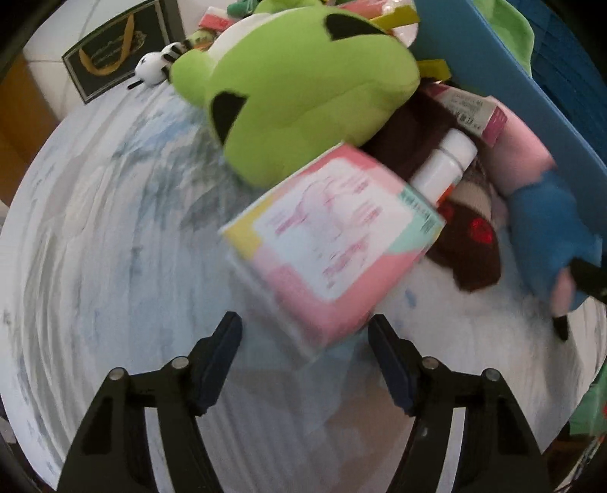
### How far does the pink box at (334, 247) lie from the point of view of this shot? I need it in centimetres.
About 8.2 centimeters.

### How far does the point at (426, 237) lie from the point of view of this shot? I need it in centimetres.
About 8.2 centimeters.

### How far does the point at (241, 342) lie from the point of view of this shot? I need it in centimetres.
About 11.3 centimeters.

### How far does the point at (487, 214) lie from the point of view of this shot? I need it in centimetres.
About 10.6 centimeters.

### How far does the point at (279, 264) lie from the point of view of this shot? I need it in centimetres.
About 8.1 centimeters.

